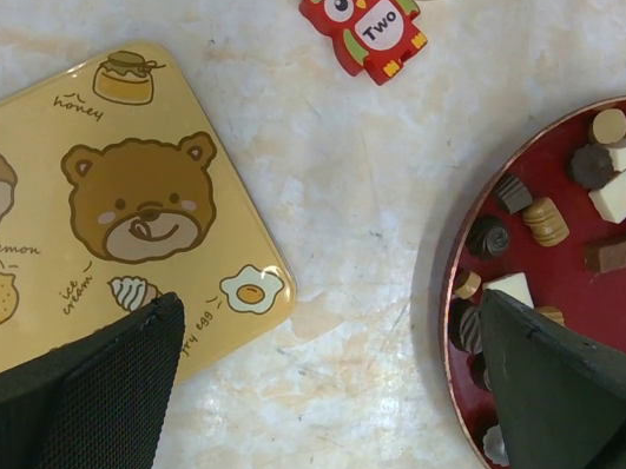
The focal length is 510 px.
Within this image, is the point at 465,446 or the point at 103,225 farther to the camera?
the point at 465,446

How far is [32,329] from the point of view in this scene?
0.927ft

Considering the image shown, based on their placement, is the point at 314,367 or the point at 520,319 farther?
the point at 314,367

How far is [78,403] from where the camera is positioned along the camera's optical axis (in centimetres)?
8.8

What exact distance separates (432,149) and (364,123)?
0.05m

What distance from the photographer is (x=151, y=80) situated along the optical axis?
285mm

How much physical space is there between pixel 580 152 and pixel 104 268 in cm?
30.5

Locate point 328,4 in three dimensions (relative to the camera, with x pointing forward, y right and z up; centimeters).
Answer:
(29.6, 0.9, 13.4)

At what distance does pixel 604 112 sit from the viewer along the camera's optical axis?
0.33 meters

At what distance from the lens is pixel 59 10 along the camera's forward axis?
0.943ft

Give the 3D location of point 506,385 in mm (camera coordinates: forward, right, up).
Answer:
(123, 48, -37)

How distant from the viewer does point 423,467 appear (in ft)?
1.13

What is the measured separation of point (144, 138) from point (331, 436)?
0.22 m

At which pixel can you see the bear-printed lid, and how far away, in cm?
[59,203], 28.1 cm

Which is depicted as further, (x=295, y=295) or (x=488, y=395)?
(x=488, y=395)

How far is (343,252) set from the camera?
1.069 feet

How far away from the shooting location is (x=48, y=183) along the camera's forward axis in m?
0.28

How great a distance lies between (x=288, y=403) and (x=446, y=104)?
0.22m
